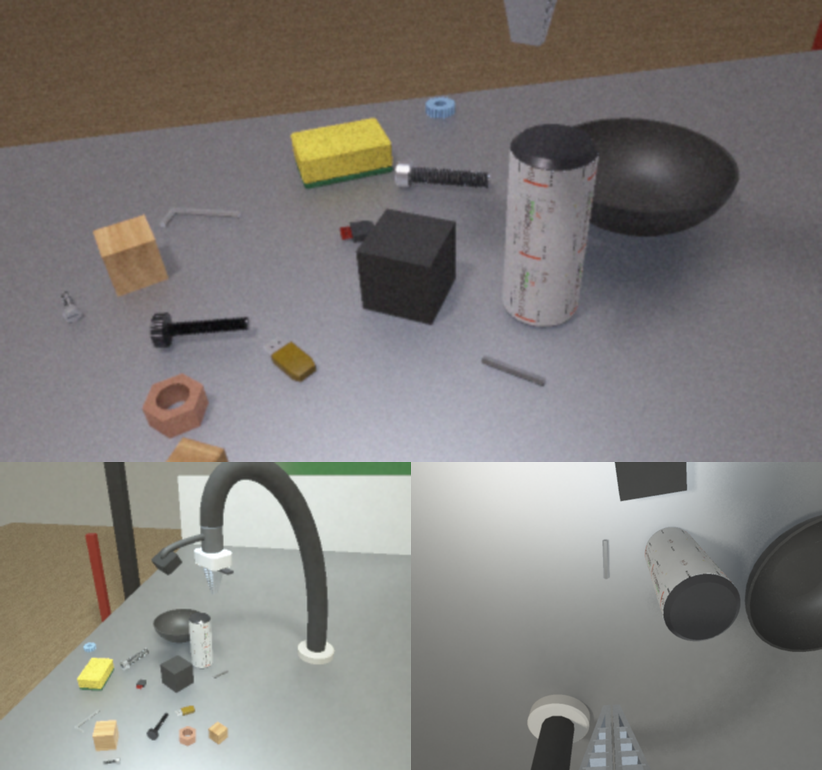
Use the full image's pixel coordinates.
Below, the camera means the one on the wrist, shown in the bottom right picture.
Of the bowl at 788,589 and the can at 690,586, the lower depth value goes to the can.
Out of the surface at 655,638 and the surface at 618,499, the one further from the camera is the surface at 655,638.
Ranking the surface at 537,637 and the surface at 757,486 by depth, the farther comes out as the surface at 537,637.
